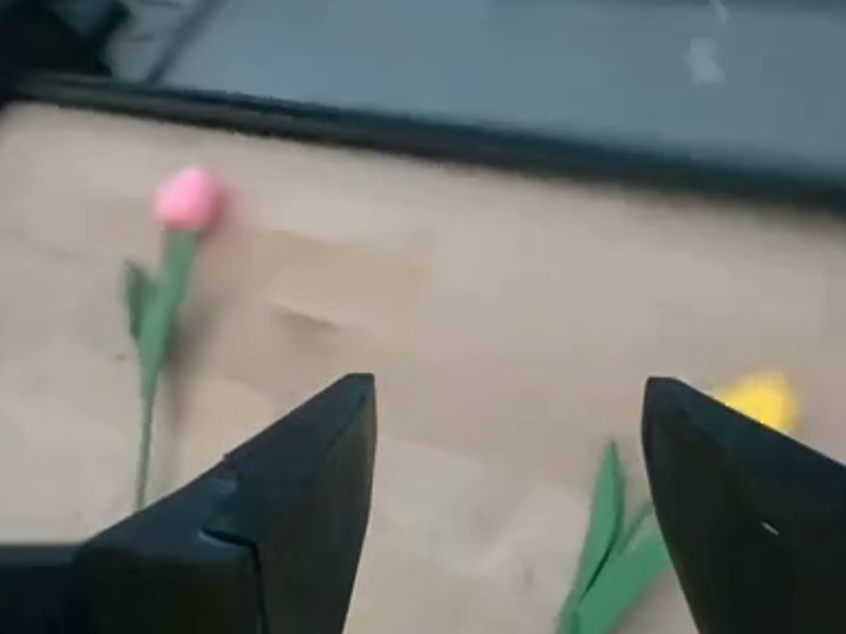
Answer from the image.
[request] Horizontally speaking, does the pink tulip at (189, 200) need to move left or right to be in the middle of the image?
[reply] right
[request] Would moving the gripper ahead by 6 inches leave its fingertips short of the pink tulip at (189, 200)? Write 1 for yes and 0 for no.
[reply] 1
